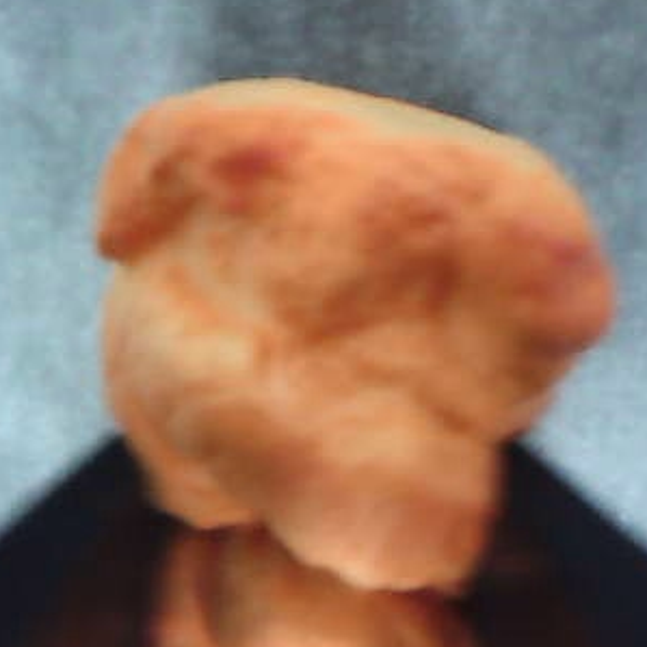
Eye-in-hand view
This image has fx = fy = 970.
To fit around the bread at 362,282, the fingers should spread 47 mm.
The distance between the lens and the bread at 362,282 is 87 mm.
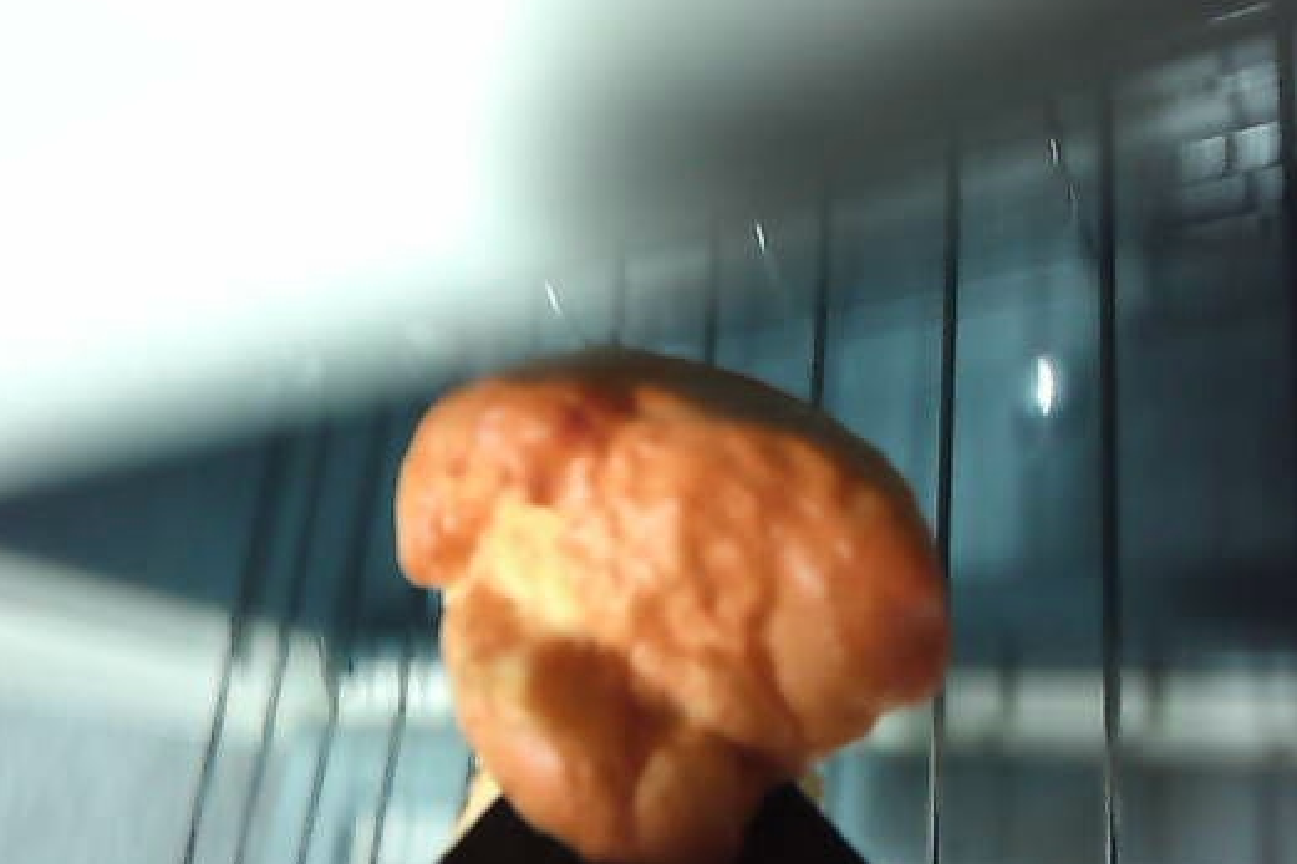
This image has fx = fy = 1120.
The distance between the lens and the bread at 693,591 is 86 mm.
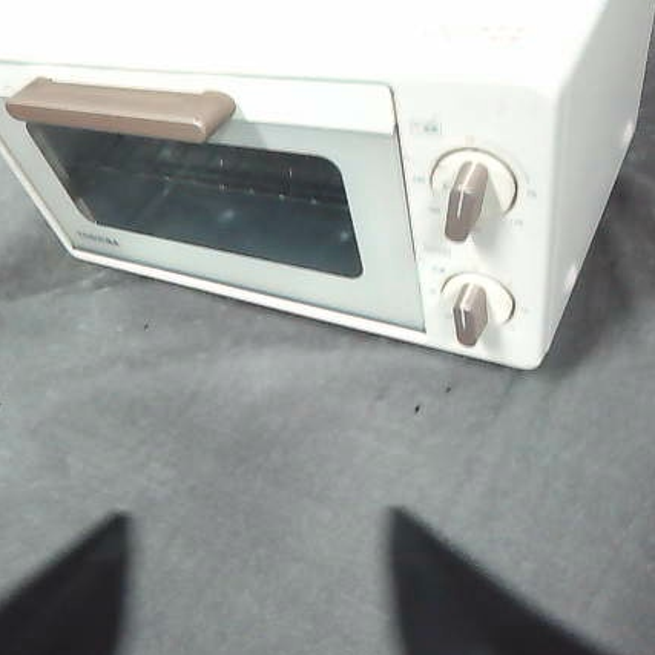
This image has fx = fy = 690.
The distance between the lens and the knob at 476,183 is 283 mm.
